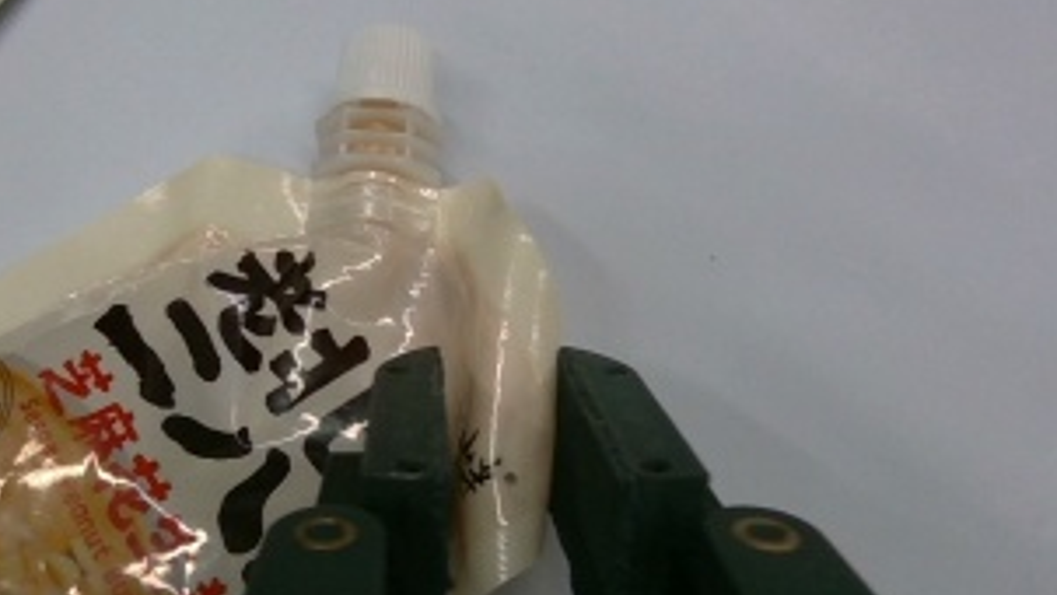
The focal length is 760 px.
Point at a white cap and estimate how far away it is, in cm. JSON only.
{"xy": [390, 57], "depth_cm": 14.0}
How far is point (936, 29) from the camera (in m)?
0.155
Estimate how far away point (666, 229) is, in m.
0.136
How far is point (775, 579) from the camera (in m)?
0.062
